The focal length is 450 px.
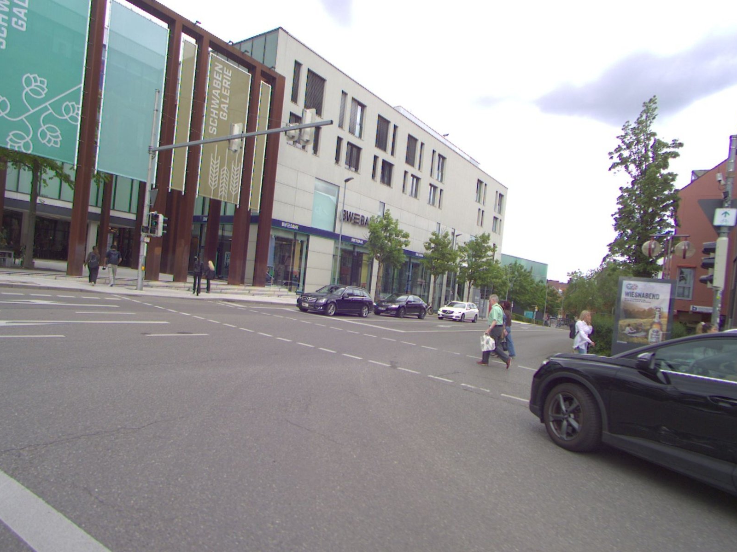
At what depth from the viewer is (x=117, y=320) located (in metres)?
10.3

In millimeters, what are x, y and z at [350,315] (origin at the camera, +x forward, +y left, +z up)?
(23047, 943, -1921)

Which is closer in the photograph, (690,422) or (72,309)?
(690,422)

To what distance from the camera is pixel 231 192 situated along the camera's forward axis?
1011 inches

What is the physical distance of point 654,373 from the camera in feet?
15.4

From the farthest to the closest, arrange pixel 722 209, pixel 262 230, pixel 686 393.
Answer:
pixel 262 230, pixel 722 209, pixel 686 393

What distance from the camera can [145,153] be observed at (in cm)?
2144

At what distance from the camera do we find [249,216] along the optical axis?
29246mm

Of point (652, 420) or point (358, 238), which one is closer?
point (652, 420)

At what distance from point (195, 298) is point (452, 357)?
11962 mm

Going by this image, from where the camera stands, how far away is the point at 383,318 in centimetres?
2409

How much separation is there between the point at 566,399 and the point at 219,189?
23132mm

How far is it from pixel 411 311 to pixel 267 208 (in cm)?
1067

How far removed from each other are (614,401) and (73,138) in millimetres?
21628

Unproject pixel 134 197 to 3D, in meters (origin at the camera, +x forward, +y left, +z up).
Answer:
(38.19, 20.08, 6.49)

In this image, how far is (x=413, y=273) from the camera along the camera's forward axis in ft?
183

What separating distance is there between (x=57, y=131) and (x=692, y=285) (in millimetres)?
38865

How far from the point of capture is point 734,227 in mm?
8532

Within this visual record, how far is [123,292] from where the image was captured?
17.0 metres

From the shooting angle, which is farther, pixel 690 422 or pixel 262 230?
pixel 262 230

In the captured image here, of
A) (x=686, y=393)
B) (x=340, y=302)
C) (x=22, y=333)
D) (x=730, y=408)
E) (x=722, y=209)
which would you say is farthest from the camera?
(x=340, y=302)

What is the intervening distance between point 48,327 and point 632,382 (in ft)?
30.9

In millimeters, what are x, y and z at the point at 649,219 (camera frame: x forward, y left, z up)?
(23545, -13996, 2695)
